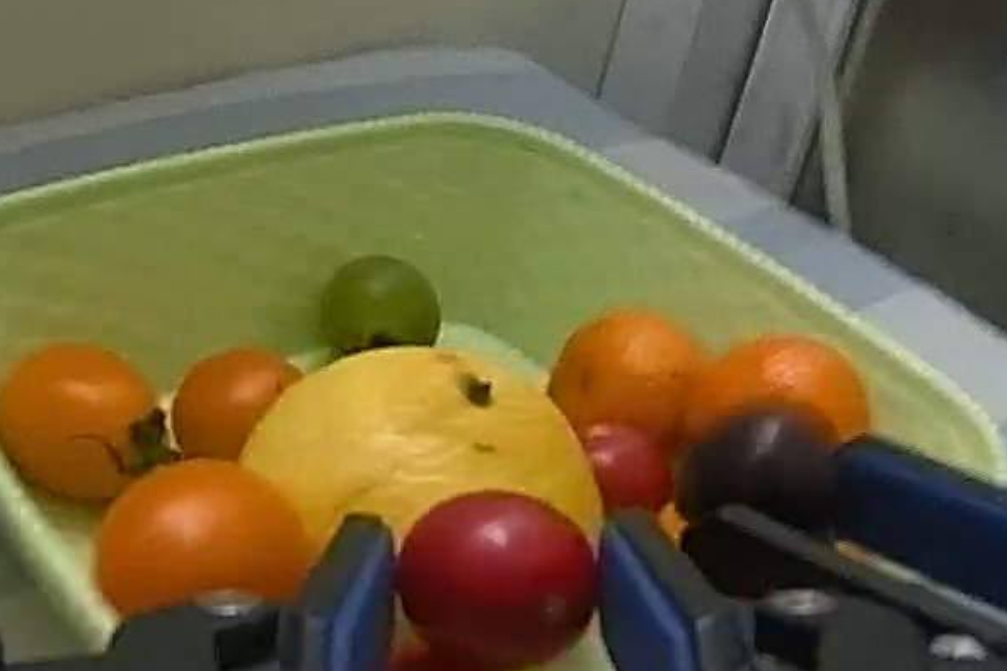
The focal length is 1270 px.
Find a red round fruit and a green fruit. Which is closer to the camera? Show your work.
Red round fruit: at (498, 574), depth ~ 15.2 cm
Green fruit: at (375, 305), depth ~ 29.1 cm
Comparison: 15.2 < 29.1
Answer: red round fruit
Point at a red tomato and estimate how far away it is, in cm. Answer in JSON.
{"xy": [639, 467], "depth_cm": 24.6}
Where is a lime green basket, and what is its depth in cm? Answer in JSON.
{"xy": [176, 259], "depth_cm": 27.9}
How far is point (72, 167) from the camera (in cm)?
38.4
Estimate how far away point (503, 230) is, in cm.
32.9
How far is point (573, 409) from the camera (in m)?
0.273
